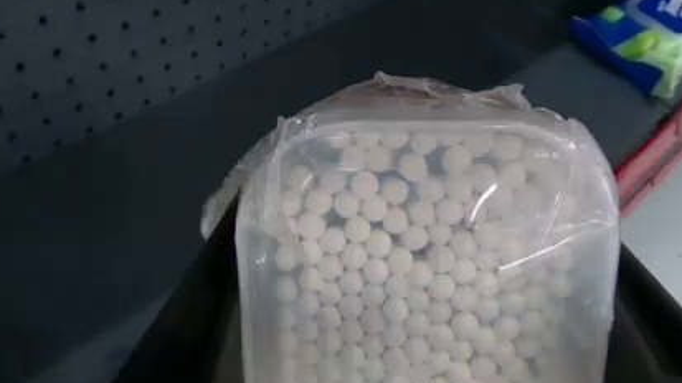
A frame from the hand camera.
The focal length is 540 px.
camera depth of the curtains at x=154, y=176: no curtains visible
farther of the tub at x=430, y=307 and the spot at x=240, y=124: the spot at x=240, y=124
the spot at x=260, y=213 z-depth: 0.093m
